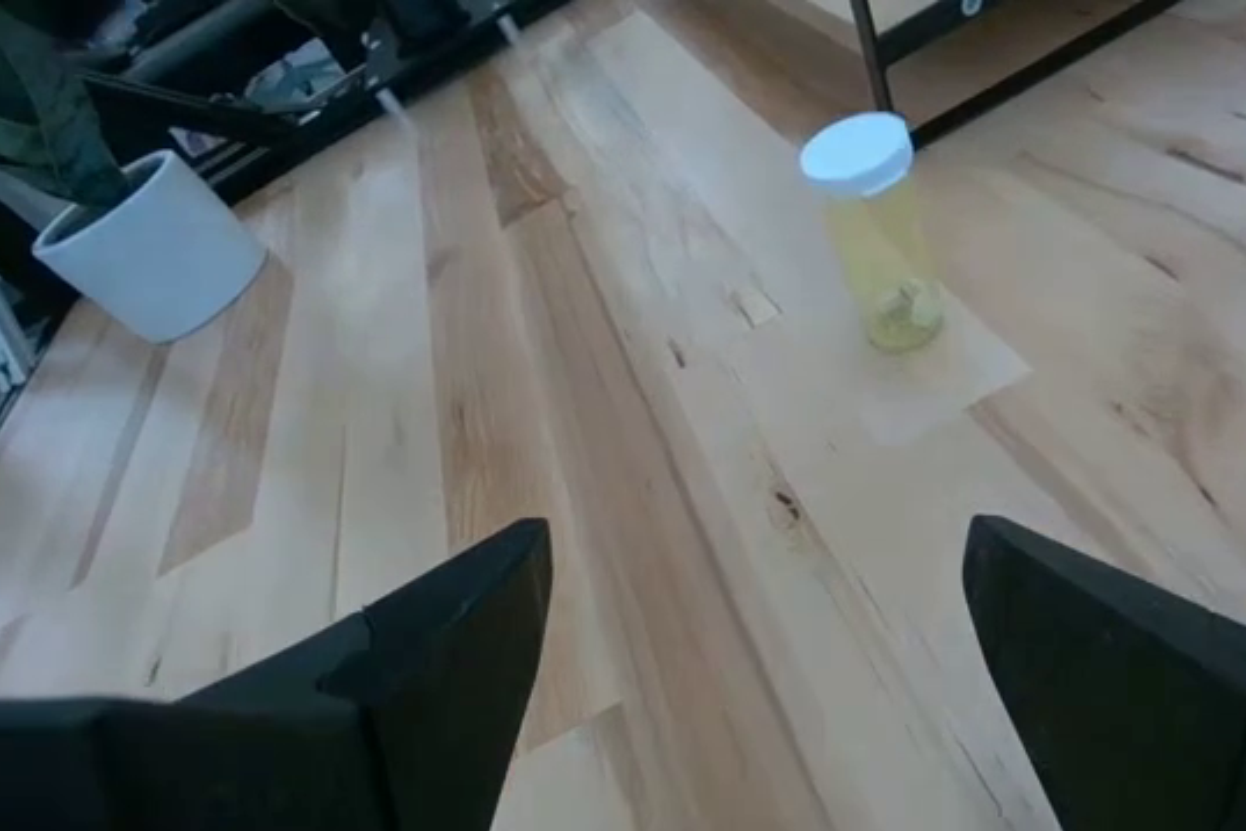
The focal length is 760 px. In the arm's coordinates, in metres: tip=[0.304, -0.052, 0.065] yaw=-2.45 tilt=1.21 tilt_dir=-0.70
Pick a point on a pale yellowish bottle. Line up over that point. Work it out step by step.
Pale yellowish bottle: at (859, 152)
Where the gripper would land: (877, 737)
Error right in the picture ≈ 0.033 m, ignoring height (the point only appears left of the landing spot because of the viewpoint)
Error up in the picture ≈ 0.107 m
Picture right, in the arm's axes = (cos(yaw), sin(yaw)) = (cos(-2.45), sin(-2.45)) = (-0.770, -0.638)
Picture up, in the arm's axes = (-sin(yaw), cos(yaw)) = (0.638, -0.770)
Move = error right * picture right + error up * picture up = 0.033 * (-0.770, -0.638) + 0.107 * (0.638, -0.770) = (0.043, -0.103) m
Target = tip + move = (0.304, -0.052) + (0.043, -0.103) = (0.347, -0.155) m
Length of the move = sqrt(0.043^2 + (-0.103)^2) = 0.112 m
Lined up already (within 0.02 m)? 0.112 >= 0.02, so no
